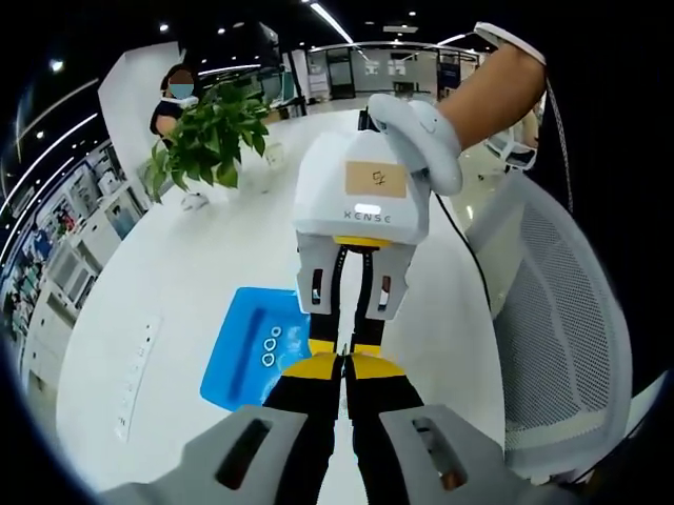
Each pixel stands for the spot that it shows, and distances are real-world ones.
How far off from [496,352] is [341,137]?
30.9 cm

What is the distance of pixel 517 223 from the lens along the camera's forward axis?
27.8cm

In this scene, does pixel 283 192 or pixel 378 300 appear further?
pixel 283 192

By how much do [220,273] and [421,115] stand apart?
0.43m

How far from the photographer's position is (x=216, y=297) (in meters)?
0.35

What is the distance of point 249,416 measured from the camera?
0.05 m

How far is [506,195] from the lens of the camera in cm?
29.0

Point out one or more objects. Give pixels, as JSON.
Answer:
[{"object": "mesh office chair", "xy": [569, 316]}]

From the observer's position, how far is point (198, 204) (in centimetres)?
60.7

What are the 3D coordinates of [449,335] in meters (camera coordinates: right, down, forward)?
(0.143, 0.109, 0.260)

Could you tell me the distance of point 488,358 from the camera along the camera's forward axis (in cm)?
22.4

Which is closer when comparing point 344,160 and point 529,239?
point 344,160

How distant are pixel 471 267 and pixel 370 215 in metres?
0.32

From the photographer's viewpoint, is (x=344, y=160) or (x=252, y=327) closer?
(x=344, y=160)

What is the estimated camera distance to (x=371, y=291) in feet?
0.52

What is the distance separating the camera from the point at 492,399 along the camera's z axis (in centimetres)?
18.4

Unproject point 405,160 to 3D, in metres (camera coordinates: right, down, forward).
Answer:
(0.029, -0.042, 0.091)

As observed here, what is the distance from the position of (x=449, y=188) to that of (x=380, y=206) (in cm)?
3.9
